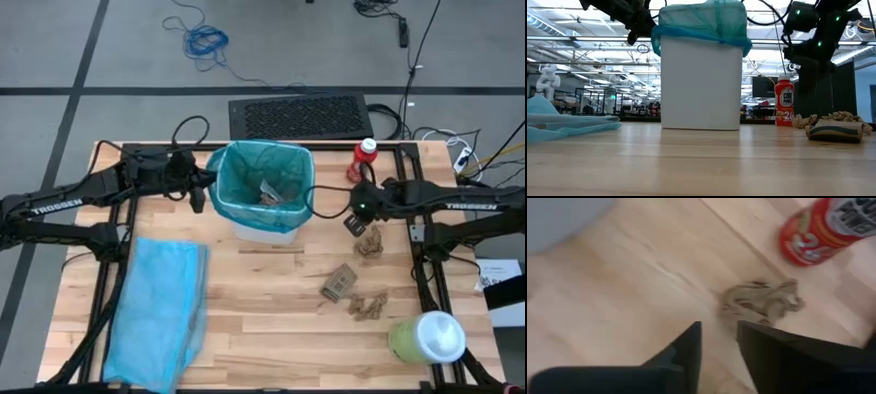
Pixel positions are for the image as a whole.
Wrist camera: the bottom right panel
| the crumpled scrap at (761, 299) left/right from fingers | 2.3 inches right |
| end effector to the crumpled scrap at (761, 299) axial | 3.7 inches |
